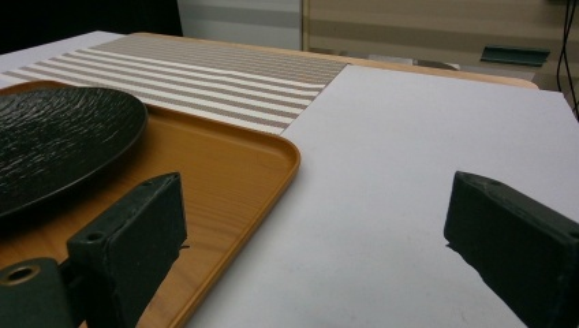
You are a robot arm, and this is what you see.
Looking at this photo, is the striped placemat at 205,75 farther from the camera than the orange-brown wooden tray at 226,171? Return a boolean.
true

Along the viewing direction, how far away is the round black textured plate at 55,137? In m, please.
0.27 metres

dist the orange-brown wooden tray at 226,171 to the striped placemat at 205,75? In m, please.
0.22 metres

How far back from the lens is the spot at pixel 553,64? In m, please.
1.11 metres

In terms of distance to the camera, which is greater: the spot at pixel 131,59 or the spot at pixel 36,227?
the spot at pixel 131,59

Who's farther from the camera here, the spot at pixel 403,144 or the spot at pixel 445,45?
the spot at pixel 445,45

